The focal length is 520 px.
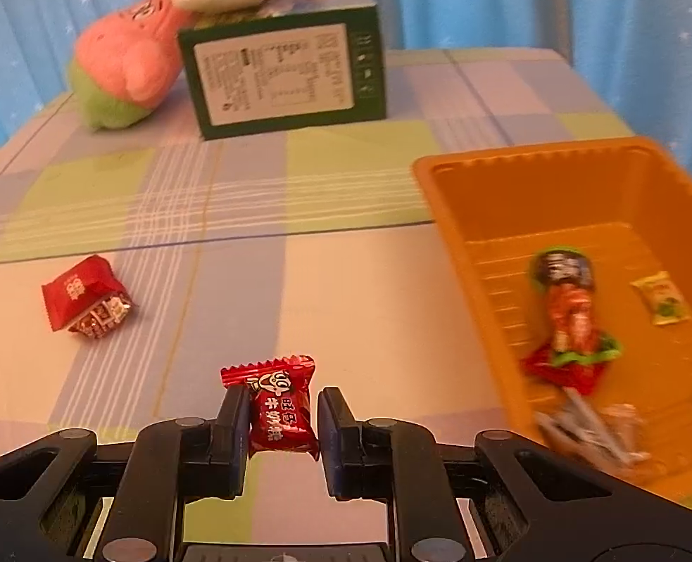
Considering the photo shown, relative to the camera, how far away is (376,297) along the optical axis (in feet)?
1.182

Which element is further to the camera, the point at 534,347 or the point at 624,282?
the point at 624,282

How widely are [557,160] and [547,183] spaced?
19mm

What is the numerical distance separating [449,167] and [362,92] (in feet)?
0.659

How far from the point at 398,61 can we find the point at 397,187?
0.305 metres

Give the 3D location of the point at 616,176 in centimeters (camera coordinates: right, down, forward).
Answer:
(21.8, -8.1, 37.7)

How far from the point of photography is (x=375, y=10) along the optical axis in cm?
46.1

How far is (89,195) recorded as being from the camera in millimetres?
485

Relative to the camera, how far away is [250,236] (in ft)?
1.365

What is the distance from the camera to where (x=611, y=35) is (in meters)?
0.709

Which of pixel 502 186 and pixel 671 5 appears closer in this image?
pixel 502 186

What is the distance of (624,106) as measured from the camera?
790mm

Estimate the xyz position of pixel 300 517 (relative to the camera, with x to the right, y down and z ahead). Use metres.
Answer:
(-0.021, 0.121, 0.251)

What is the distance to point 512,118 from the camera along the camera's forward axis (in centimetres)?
53.0

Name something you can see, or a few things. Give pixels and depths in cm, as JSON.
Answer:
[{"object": "orange bin", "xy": [495, 180], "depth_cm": 36.8}, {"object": "small red candy", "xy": [277, 409], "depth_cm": 13.6}]

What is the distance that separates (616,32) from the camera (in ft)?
2.311

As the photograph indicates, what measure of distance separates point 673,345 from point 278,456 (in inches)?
10.35

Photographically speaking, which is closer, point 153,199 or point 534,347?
point 534,347
